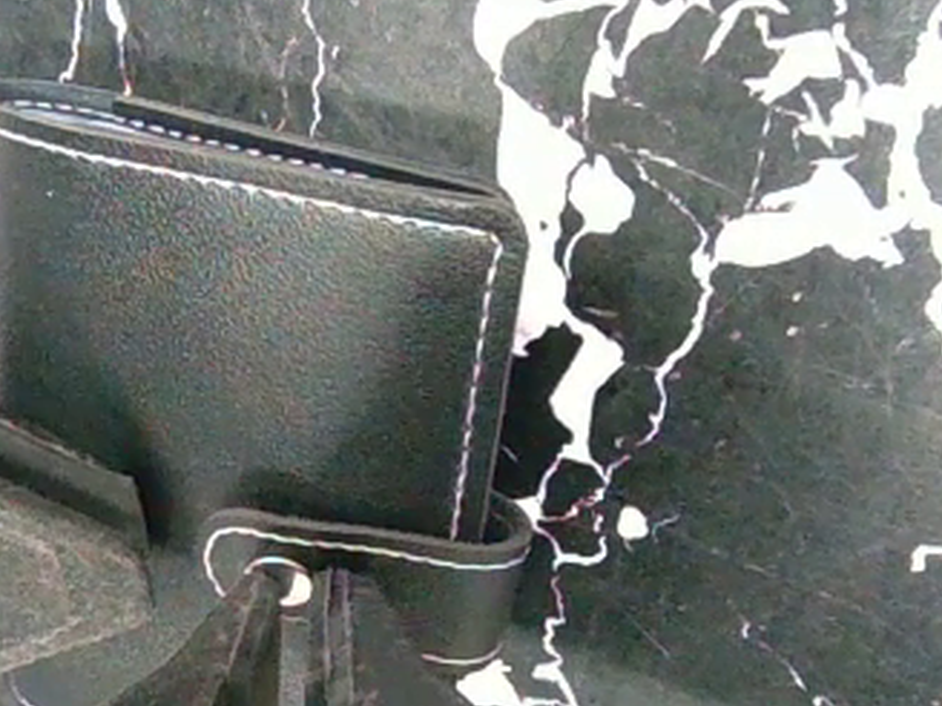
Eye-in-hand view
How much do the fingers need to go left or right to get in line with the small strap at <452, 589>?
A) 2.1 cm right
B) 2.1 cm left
A

